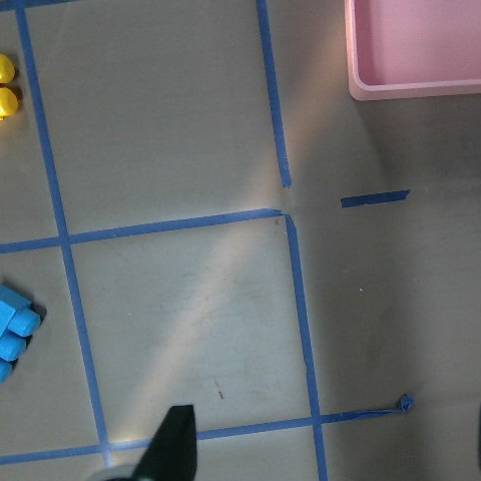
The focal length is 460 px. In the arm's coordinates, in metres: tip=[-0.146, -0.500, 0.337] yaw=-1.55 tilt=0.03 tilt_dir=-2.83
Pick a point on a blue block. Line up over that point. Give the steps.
Blue block: pixel (8, 320)
Where the gripper would land: (313, 253)
Offset right in the picture ≈ -0.316 m
Offset up in the picture ≈ -0.061 m
Picture right, in the arm's axes = (cos(yaw), sin(yaw)) = (cos(-1.55), sin(-1.55)) = (0.021, -1.000)
Picture up, in the arm's axes = (-sin(yaw), cos(yaw)) = (1.000, 0.021)
Move = offset right × picture right + offset up × picture up = -0.316 × (0.021, -1.000) + (-0.061) × (1.000, 0.021) = (-0.068, 0.315) m
Target = tip + move = (-0.146, -0.500) + (-0.068, 0.315) = (-0.214, -0.185) m
Length of the move = √((-0.068)² + 0.315²) = 0.322 m
Lined up before the move (within 0.02 m)? 0.322 ≥ 0.02, so no
